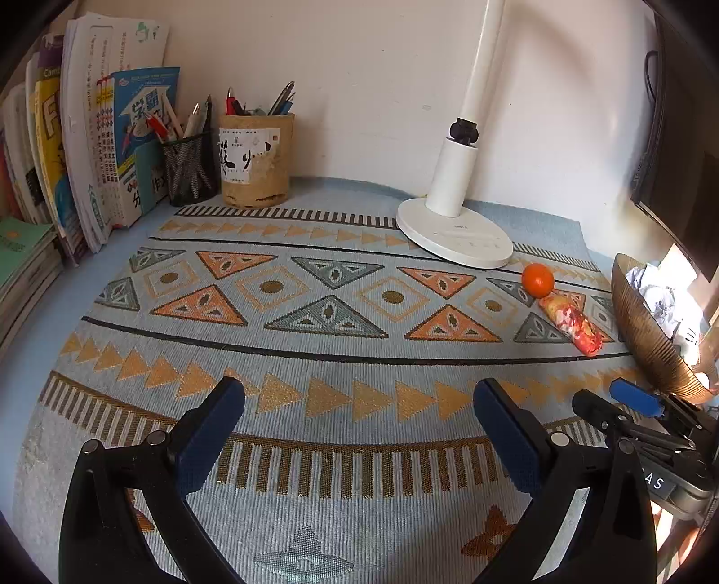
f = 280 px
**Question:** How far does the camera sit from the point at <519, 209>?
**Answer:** Maybe 0.408 meters.

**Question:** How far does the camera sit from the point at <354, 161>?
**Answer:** Maybe 0.371 meters.

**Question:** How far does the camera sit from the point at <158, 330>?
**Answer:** Maybe 0.166 meters.

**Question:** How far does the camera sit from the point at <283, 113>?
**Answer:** Maybe 0.271 meters.

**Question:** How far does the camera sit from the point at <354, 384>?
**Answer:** Maybe 0.163 meters.

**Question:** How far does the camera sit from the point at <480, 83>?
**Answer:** Maybe 0.227 meters.

